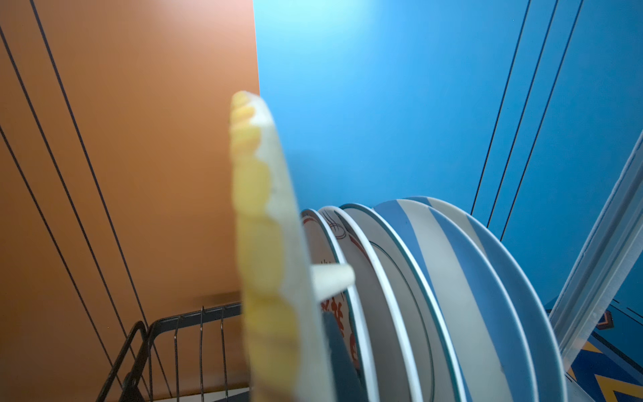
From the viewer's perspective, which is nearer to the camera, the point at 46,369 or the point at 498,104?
the point at 498,104

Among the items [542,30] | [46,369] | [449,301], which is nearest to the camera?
[449,301]

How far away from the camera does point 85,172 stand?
270mm

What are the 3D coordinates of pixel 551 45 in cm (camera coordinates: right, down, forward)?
(30.4, -18.0, 28.8)

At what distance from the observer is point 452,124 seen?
1.011 ft

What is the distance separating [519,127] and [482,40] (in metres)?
0.133

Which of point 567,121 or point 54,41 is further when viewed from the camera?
point 567,121

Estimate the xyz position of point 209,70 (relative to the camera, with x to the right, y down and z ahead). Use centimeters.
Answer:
(-11.6, -13.0, 24.9)

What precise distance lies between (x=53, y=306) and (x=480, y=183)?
25.80 inches

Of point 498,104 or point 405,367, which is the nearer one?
point 405,367

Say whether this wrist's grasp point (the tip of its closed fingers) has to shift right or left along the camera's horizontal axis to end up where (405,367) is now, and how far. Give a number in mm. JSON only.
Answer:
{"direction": "right", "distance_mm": 39}

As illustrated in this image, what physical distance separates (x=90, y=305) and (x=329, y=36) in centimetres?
47.7

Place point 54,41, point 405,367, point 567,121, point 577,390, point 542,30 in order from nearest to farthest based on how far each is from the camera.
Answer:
point 405,367
point 54,41
point 542,30
point 567,121
point 577,390

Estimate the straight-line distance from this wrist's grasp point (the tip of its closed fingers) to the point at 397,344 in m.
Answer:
0.041

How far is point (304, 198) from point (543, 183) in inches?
15.19

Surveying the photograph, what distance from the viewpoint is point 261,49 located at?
24.8cm

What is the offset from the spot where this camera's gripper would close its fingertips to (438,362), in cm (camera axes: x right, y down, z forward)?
(6.0, 2.5, 1.4)

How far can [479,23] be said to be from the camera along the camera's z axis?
0.879 feet

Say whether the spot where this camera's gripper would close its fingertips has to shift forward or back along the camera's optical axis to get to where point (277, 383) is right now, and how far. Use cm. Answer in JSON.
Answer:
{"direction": "back", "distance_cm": 2.8}

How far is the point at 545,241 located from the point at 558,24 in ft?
1.067

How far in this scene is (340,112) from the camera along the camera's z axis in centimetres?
28.3

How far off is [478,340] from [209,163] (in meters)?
0.300

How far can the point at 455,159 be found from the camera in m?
0.328

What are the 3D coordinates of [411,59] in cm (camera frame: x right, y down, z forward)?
(11.8, -15.5, 27.2)

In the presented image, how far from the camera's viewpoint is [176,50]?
0.239 metres

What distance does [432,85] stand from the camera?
0.286m

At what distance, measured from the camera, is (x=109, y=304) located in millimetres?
337
